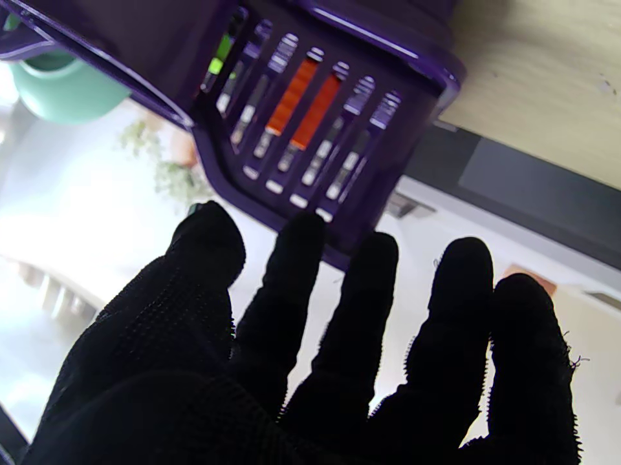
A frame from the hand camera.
Which is nearest the camera out of the spot at pixel (517, 211) and the spot at pixel (34, 51)?
Answer: The spot at pixel (34, 51) is closest.
So how far away from us is the spot at pixel (499, 31) in this picture in m? A rough figure will do.
Answer: Somewhere near 0.27 metres.
As seen in the photo, which lies farther from the camera: the spot at pixel (13, 170) or the spot at pixel (601, 429)?
Answer: The spot at pixel (13, 170) is farther.
I need to know which is nearer the camera, the spot at pixel (484, 123) or the spot at pixel (46, 90).
Answer: The spot at pixel (46, 90) is nearer.
